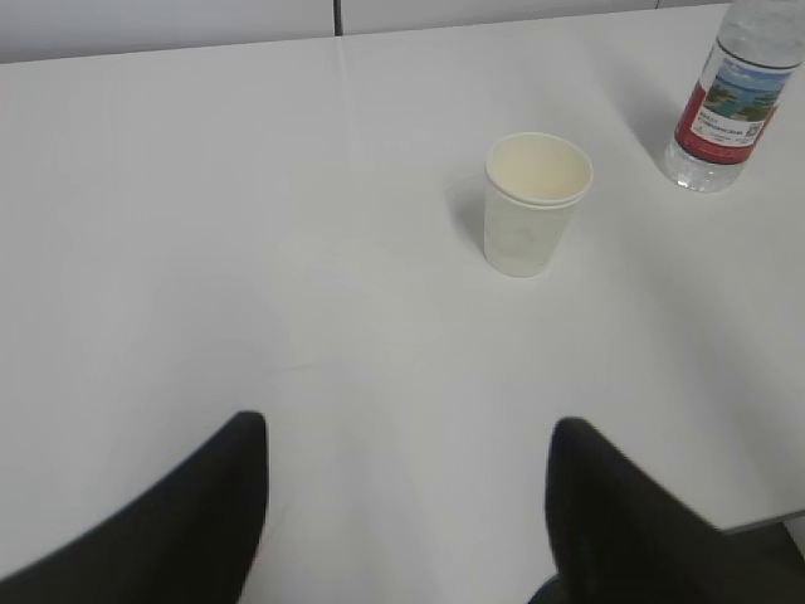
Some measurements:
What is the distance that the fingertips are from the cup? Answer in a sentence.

From the end effector fingertips to the cup it is 0.351 metres.

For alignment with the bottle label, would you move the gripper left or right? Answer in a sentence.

To bring the tool in line with the bottle label, nudge it right.

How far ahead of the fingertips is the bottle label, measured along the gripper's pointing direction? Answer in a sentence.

Measured along the approach axis, the fingertips are short of the bottle label by 0.367 metres.

